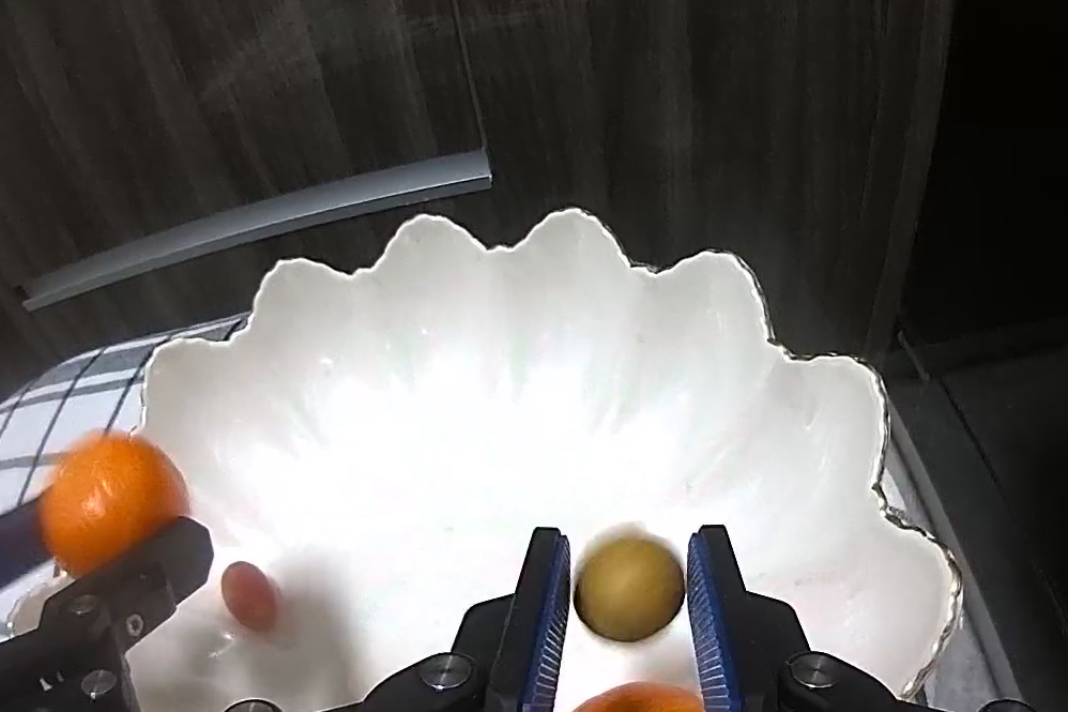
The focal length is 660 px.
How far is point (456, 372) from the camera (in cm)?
25.8
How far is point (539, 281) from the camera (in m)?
0.247
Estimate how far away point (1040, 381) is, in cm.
45.8
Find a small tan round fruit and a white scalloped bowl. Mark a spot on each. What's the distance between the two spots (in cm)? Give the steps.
Small tan round fruit: at (627, 580), depth ≈ 10.9 cm
White scalloped bowl: at (378, 445), depth ≈ 25.3 cm
Difference in the image plane ≈ 10.1 cm
Depth difference = 25.3 - 10.9 = 14.4 cm
Total distance = √(difference in the image plane² + depth difference²) = √(10.1² + 14.4²) = 17.6 cm
